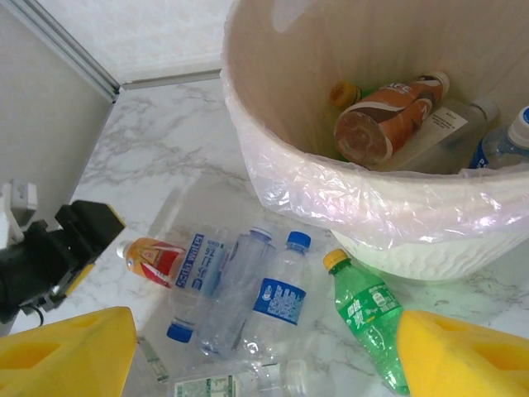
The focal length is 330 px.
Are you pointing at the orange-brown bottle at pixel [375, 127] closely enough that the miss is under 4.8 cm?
No.
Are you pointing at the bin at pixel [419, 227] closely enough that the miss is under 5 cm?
No.
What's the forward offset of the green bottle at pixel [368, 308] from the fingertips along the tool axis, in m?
Around 0.192 m.
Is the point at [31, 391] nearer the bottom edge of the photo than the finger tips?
Yes.
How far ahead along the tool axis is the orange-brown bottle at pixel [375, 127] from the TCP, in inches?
Around 8.4 in.
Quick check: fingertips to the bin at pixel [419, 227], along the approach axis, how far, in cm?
Around 5.7 cm.
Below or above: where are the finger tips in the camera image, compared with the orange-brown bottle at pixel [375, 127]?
Below.
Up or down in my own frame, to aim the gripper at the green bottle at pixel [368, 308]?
Down.
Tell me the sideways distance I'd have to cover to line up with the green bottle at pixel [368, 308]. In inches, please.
4.2 in to the right.
